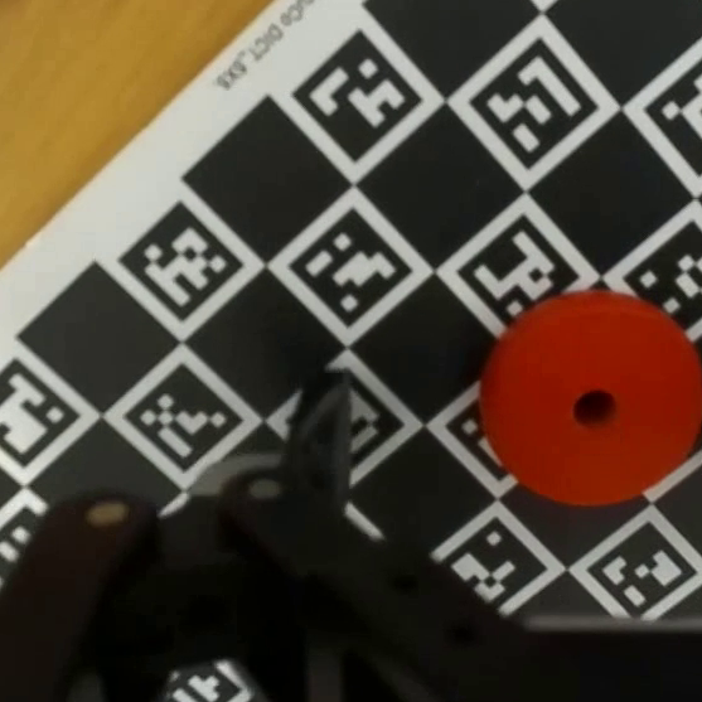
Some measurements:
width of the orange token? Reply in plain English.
roughly 3.7 cm
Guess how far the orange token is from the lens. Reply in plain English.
15.5 cm.
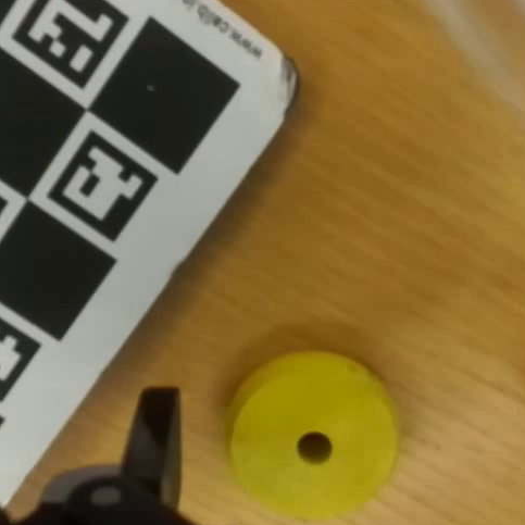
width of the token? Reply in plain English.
roughly 3.5 cm
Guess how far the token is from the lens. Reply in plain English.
17.0 cm.
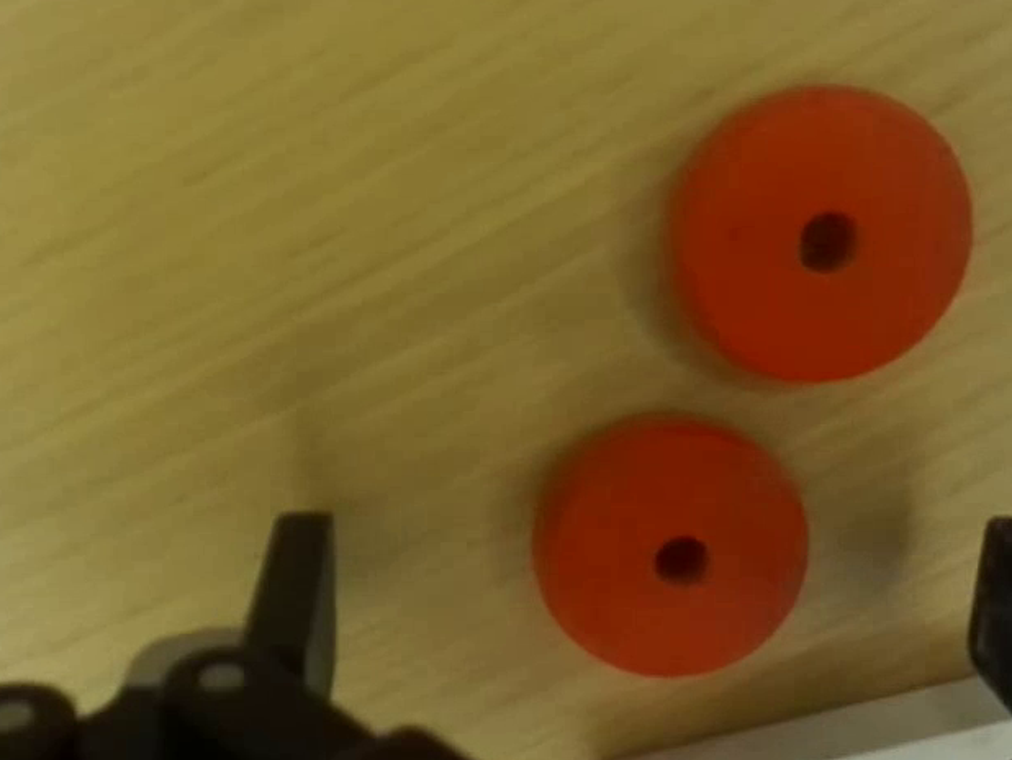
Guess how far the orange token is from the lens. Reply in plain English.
16.2 cm.
